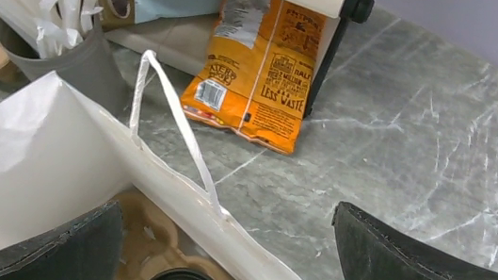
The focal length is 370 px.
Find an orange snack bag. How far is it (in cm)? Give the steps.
Pixel: (250, 89)
Opposite edges: (208, 48), (310, 86)
Size in the image = sqrt((310 - 208)**2 + (86 - 48)**2) = 109 px
True size ~ 14.9 cm
Distance = focal length * true size / size in the image = 370 * 14.9 / 109 = 50.6 cm
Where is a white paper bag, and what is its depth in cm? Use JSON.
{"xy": [48, 156], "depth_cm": 28.6}
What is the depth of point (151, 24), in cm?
56.1
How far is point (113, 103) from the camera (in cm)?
51.3
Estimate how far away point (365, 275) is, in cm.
11.3
